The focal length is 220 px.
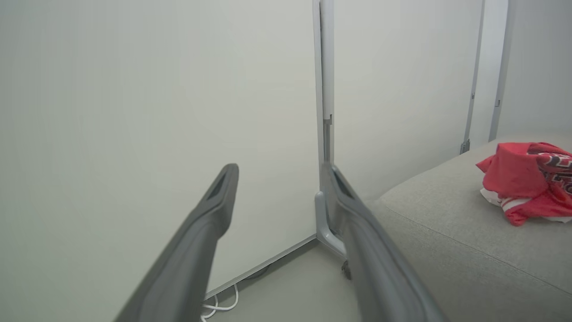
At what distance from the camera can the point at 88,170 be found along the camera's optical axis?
0.41 metres

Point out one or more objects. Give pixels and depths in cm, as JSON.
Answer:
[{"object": "jersey", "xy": [523, 179], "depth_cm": 32.2}, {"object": "wall panel", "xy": [133, 89], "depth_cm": 42.3}]

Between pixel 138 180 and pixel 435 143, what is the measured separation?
134.7 centimetres

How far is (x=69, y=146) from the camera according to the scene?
0.38 meters

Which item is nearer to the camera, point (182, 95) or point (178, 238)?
point (178, 238)

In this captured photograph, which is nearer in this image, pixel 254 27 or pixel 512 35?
pixel 254 27

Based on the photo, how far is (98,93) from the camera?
0.39m

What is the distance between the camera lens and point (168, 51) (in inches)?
17.42

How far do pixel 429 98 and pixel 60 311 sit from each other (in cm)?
145.3

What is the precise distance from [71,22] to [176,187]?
0.36m

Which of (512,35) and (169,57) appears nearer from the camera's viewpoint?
(169,57)

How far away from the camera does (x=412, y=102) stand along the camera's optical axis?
3.175 feet

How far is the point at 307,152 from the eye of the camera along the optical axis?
70.3 centimetres

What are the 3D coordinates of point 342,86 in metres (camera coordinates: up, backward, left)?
(0.226, -0.724, -0.189)

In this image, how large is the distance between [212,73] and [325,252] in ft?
2.34

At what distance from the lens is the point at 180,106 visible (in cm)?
47.5

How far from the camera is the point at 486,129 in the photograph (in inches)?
50.44

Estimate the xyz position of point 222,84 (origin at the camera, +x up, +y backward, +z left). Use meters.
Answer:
(0.165, -0.515, 0.150)
